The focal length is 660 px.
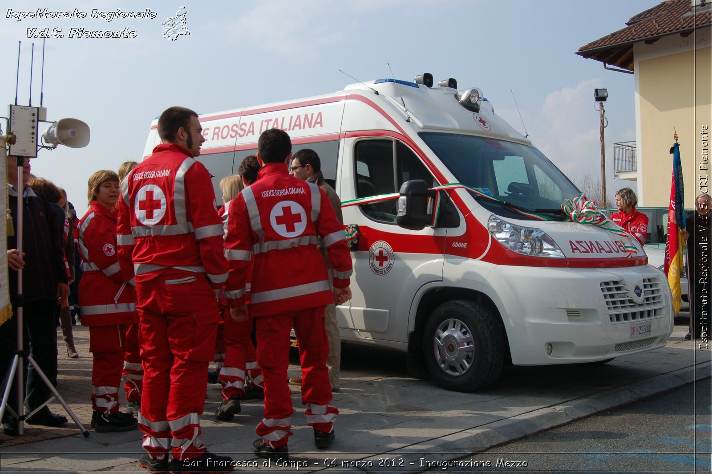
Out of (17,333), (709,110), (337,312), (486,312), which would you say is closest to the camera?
(17,333)

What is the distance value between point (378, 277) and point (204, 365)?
265cm

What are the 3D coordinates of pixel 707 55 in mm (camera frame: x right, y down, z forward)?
(9680, -5002, 18172)

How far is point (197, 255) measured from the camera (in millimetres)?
3982

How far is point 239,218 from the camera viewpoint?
4305 millimetres

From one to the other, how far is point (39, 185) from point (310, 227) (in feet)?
10.3

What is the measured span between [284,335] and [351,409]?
136cm

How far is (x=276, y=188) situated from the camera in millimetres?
4324

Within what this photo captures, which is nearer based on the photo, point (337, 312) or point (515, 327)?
point (515, 327)

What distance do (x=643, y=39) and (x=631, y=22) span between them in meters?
2.75

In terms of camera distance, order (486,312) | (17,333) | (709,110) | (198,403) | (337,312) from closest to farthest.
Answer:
1. (198,403)
2. (17,333)
3. (486,312)
4. (337,312)
5. (709,110)

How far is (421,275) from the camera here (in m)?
5.96

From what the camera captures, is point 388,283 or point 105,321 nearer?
point 105,321

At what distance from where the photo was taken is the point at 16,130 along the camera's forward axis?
188 inches

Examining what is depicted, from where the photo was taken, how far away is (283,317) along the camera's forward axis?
4250mm

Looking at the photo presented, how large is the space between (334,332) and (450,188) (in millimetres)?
1642

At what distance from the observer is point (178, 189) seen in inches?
154

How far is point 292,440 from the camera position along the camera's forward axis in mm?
4551

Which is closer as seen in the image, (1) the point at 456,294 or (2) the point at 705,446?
(2) the point at 705,446

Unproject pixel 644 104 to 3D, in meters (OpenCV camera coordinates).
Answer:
(9.57, -4.37, 21.89)

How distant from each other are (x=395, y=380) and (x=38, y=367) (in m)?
3.17

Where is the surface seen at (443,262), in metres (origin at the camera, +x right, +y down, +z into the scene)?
(0.77, 0.22, 5.85)

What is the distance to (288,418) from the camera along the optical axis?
161 inches
